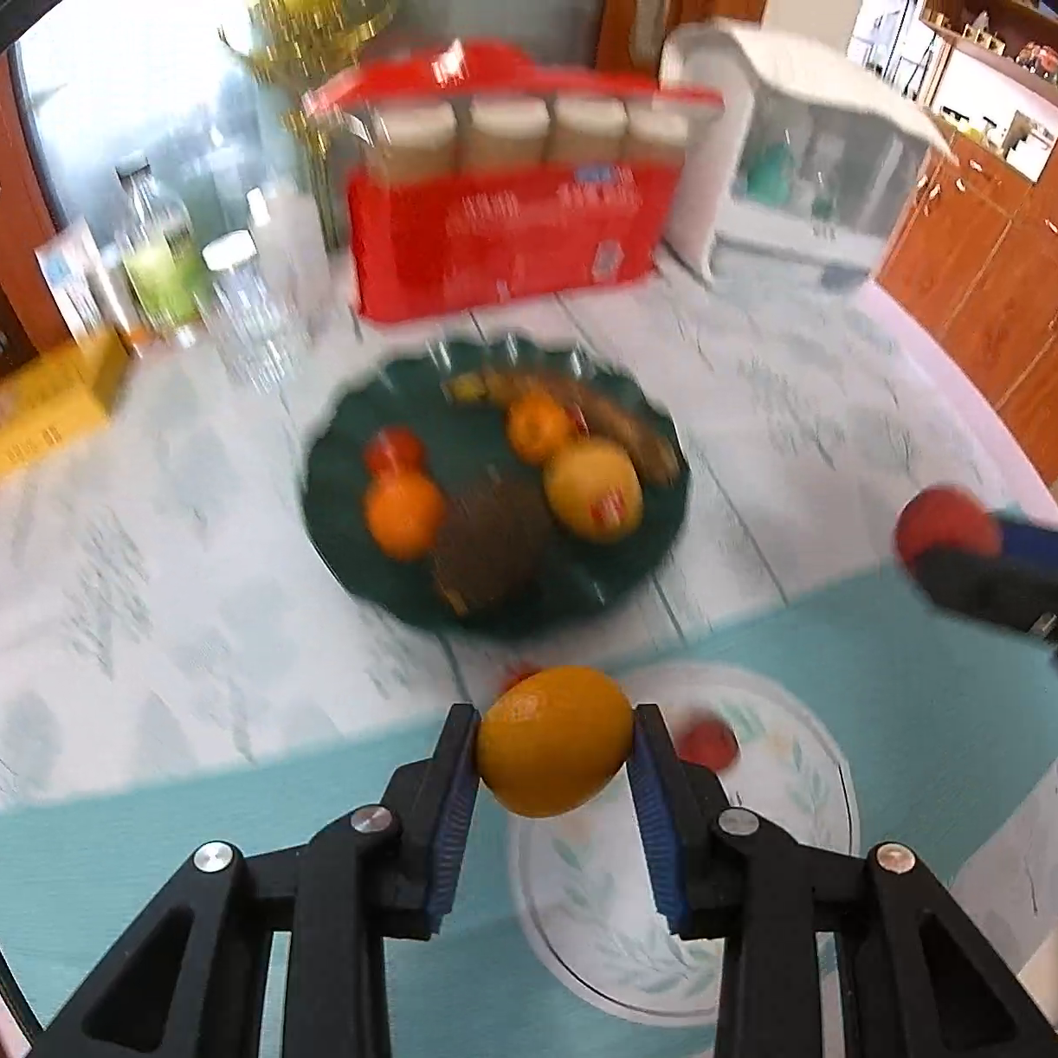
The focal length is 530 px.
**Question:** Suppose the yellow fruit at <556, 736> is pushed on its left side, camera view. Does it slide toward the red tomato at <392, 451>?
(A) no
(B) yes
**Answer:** A

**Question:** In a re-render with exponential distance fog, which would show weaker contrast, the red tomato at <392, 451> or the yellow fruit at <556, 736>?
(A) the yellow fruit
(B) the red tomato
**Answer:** B

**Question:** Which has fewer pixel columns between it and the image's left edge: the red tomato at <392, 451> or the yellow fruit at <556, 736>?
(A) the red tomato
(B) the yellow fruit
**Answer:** A

